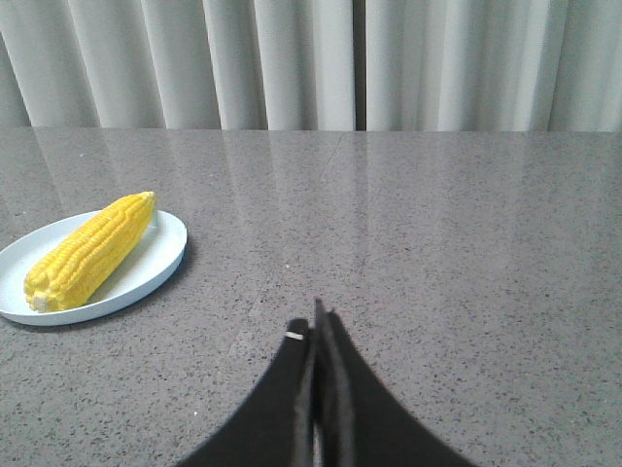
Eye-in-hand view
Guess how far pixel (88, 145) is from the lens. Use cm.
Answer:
81.7
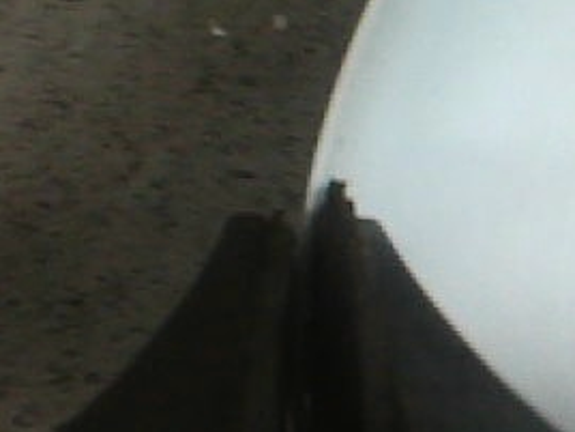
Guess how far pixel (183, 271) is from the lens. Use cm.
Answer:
24.4
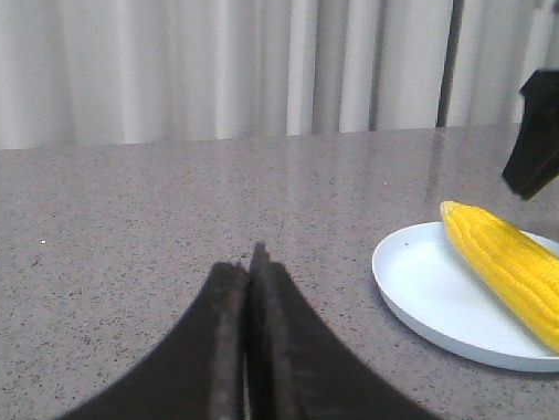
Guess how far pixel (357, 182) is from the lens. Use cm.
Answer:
64.7
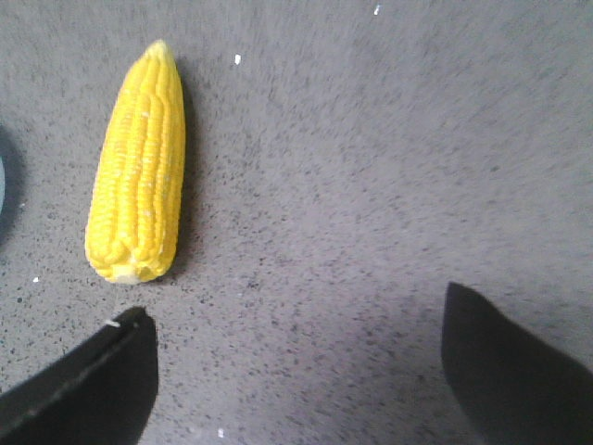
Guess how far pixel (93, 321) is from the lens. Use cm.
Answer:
27.4
